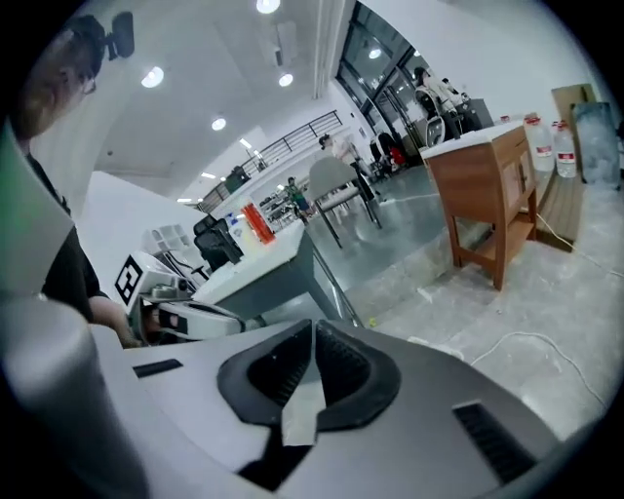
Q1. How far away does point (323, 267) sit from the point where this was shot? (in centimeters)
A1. 68.0

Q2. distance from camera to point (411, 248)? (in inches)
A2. 32.7

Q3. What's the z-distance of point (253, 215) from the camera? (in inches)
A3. 22.2

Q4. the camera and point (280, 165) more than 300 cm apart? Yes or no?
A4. yes

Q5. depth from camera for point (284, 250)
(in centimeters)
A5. 27.6

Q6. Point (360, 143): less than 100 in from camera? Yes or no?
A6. no

